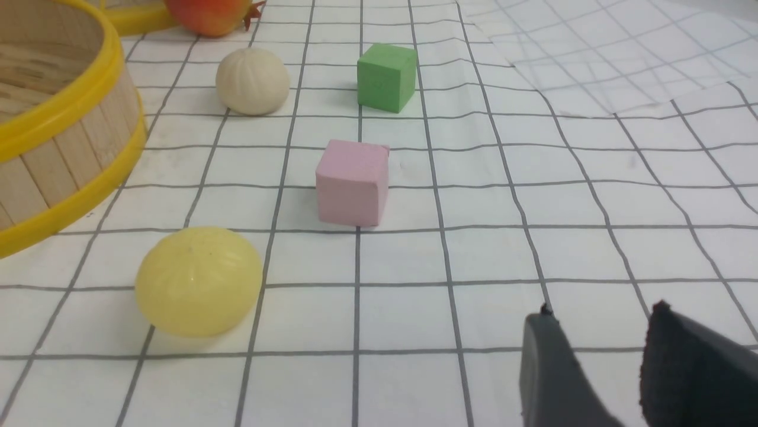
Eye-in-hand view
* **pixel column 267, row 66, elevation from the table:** 33 mm.
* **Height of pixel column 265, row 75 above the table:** 29 mm.
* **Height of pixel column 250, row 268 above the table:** 26 mm.
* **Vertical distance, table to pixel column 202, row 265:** 37 mm.
